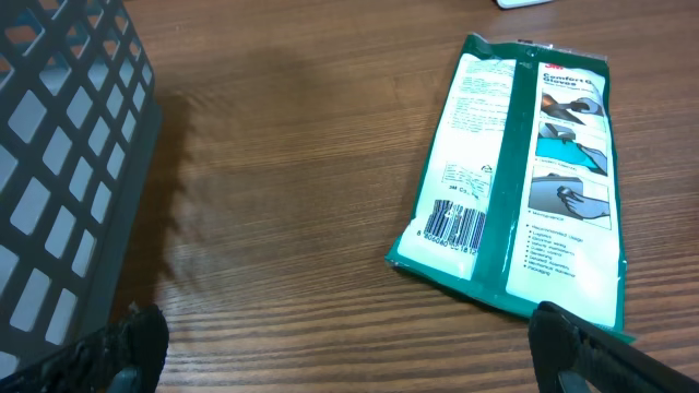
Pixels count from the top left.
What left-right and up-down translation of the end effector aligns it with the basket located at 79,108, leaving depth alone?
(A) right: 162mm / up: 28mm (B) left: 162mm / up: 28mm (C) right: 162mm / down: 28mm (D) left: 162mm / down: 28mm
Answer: (B) left: 162mm / up: 28mm
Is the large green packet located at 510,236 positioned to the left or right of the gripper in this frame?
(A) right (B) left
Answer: (A) right
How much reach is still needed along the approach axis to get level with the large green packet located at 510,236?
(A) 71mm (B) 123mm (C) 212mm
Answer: (B) 123mm
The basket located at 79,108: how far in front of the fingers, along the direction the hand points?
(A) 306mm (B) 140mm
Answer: (B) 140mm
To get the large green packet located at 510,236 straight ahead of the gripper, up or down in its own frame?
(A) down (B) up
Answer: (A) down
